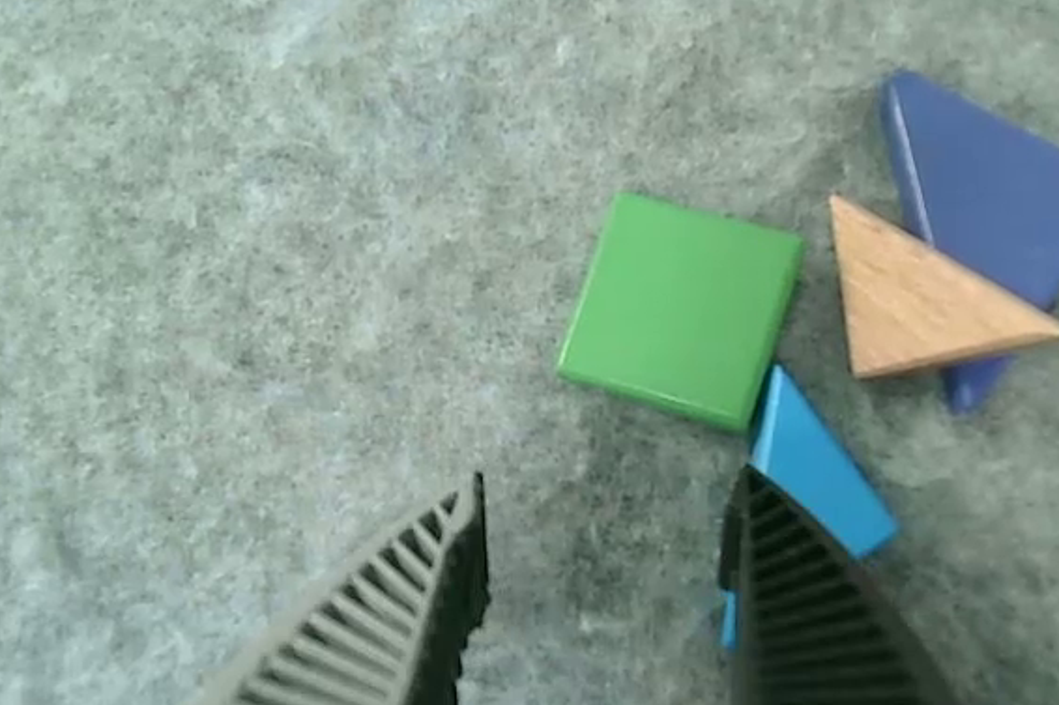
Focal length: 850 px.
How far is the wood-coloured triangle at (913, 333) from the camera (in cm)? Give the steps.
Physical span ~ 1.9 cm
Endpoints: (890, 374), (954, 263)
Span in the image = sqrt((954 - 890)**2 + (374 - 263)**2) = 128 px
Distance = focal length * physical span / span in the image = 850 * 1.9 / 128 = 12.6 cm
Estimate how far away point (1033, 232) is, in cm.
13.4
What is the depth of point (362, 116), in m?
0.156
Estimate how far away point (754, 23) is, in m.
0.154
